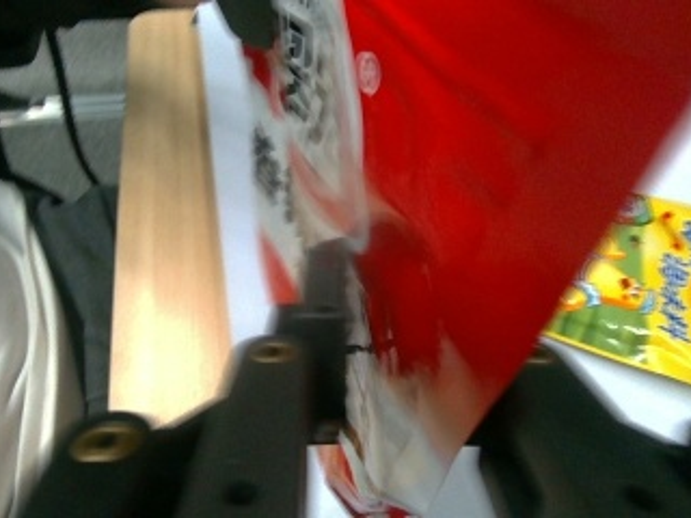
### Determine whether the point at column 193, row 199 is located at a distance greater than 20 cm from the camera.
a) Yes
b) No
a

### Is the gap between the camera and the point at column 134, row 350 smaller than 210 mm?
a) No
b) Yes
a

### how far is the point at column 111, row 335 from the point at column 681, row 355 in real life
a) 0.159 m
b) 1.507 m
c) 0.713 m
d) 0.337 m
d

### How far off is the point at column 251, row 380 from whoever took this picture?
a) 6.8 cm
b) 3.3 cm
a

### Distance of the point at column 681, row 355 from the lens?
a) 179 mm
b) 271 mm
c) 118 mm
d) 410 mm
b

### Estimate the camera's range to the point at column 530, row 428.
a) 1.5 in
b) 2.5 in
b

